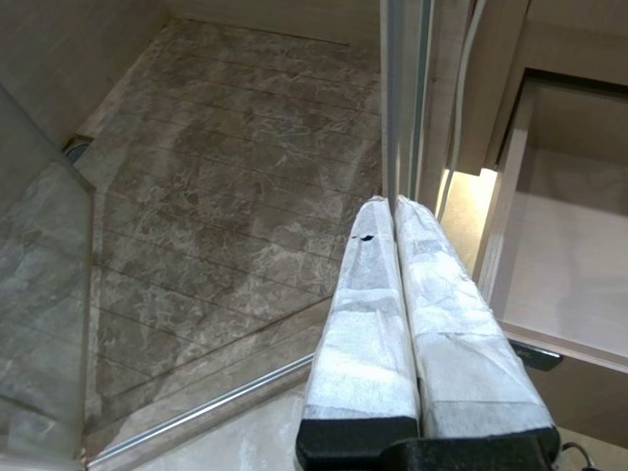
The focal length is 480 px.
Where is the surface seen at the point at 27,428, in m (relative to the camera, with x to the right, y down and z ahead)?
(-0.360, 0.244, 0.621)

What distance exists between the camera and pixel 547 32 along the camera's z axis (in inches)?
19.94

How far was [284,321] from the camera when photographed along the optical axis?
82.0 cm

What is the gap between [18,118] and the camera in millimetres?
784

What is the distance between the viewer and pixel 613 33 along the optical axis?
0.48 metres

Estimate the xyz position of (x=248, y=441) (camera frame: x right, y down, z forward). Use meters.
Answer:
(-0.101, 0.321, 0.741)

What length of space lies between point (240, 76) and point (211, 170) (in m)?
0.28

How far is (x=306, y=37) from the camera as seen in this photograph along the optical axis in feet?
3.91

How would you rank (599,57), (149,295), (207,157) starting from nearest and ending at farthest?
(599,57), (149,295), (207,157)

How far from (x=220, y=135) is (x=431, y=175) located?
0.53 meters

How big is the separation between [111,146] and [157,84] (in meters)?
0.20

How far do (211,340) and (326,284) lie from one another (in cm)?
21.6

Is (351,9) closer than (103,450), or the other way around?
(103,450)

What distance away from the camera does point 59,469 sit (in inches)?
25.92

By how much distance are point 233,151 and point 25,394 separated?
1.919 feet

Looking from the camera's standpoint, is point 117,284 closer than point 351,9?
Yes

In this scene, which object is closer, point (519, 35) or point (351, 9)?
point (519, 35)

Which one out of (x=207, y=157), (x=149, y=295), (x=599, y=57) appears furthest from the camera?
(x=207, y=157)

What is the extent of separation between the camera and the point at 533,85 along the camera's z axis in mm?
593

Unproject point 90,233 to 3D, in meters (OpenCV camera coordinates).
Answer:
(-0.410, -0.003, 0.901)

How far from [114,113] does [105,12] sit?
22.7 centimetres

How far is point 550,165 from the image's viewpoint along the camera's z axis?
2.192 feet

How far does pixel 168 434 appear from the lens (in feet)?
2.44
